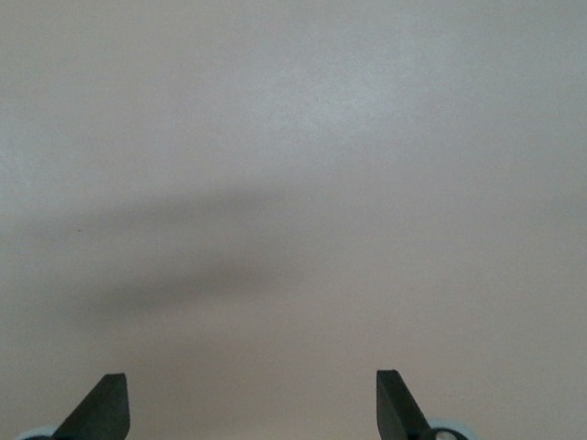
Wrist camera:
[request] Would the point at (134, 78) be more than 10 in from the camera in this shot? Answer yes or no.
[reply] yes
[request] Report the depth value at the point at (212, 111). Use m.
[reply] around 0.516 m
